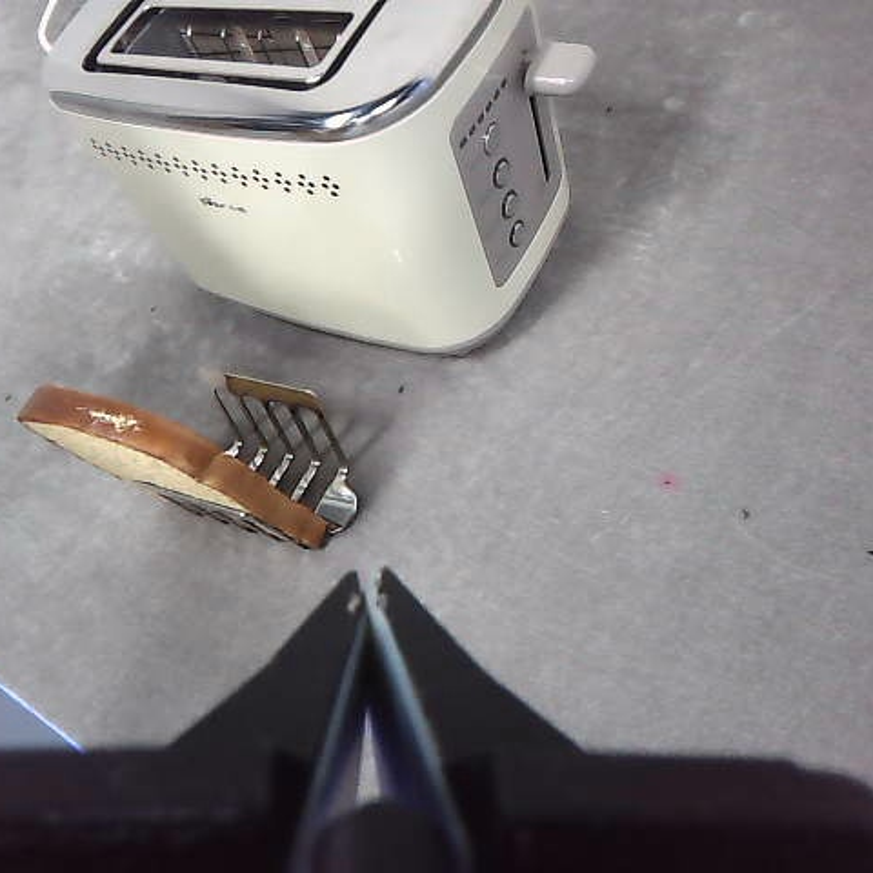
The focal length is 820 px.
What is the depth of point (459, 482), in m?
0.44
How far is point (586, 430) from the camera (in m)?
0.43
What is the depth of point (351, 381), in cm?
49.8
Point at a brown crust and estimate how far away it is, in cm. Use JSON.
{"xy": [110, 419], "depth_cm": 34.9}
